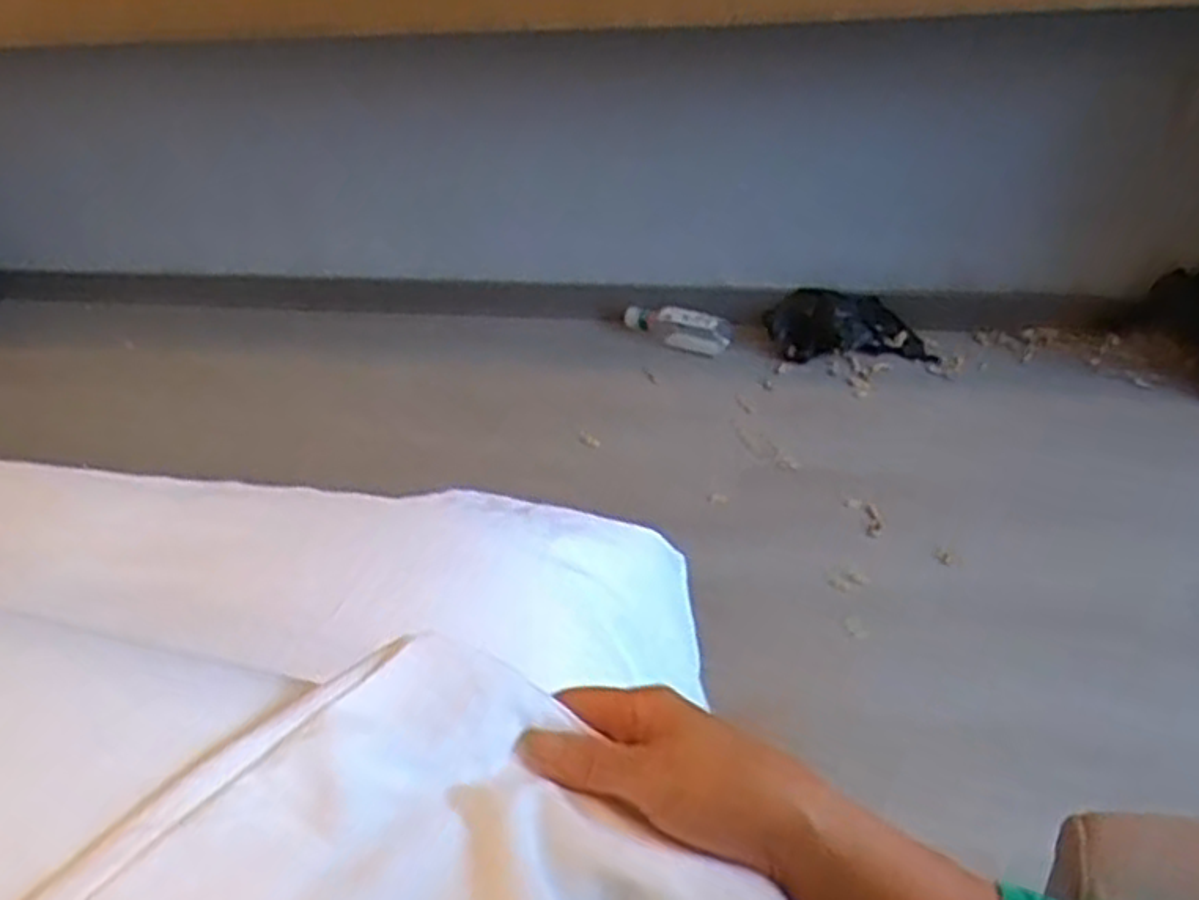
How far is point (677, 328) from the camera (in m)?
1.828
